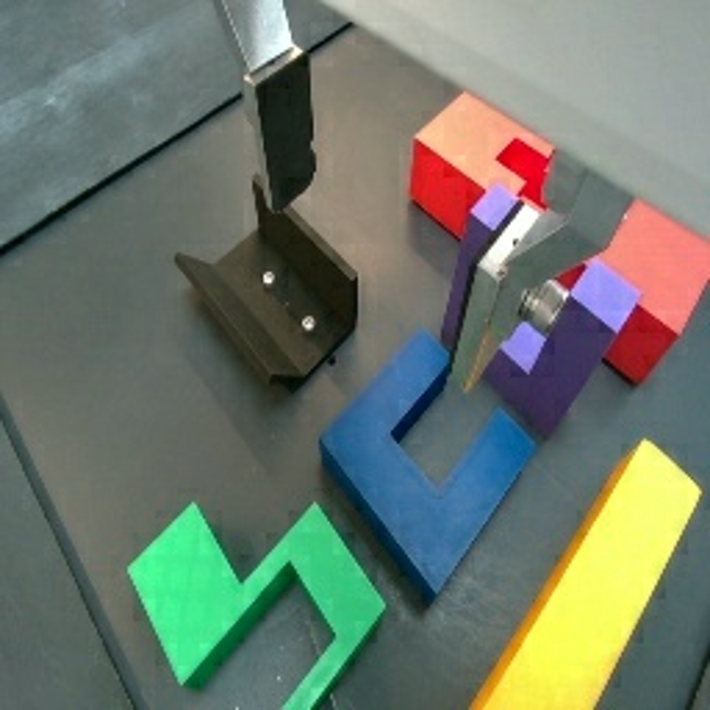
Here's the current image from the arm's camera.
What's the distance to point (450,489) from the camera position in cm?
About 26.6 cm
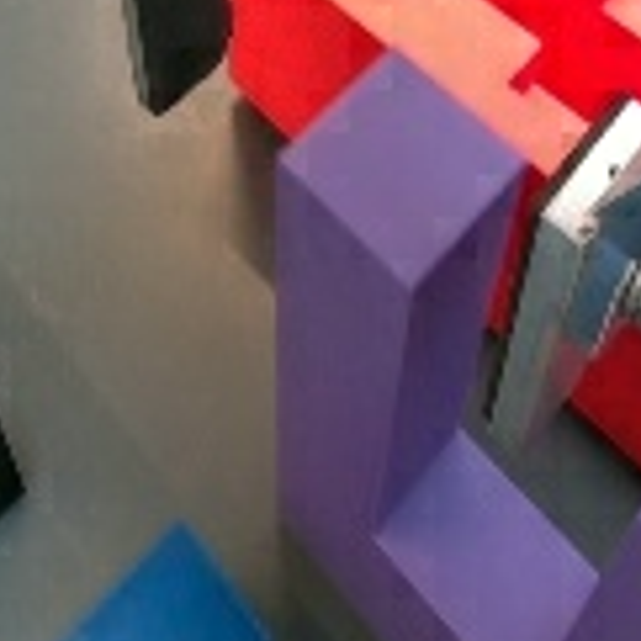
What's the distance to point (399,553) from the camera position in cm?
About 17.7 cm
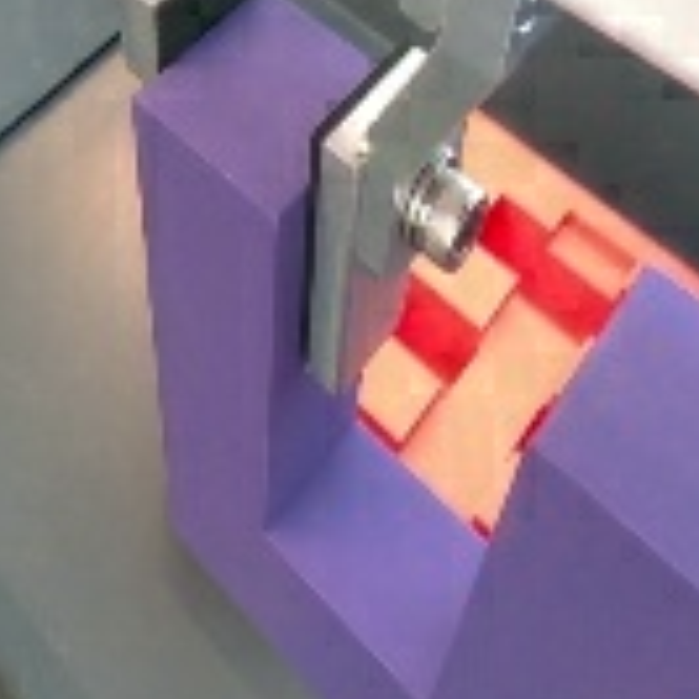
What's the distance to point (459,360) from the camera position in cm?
About 44.6 cm
